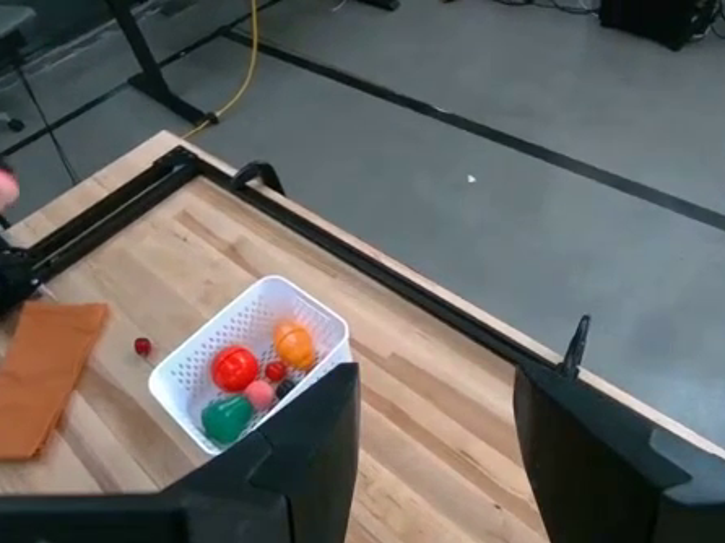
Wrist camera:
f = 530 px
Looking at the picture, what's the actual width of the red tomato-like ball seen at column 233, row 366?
A gripper closing on the red tomato-like ball seen at column 233, row 366 needs an opening of about 5.1cm.
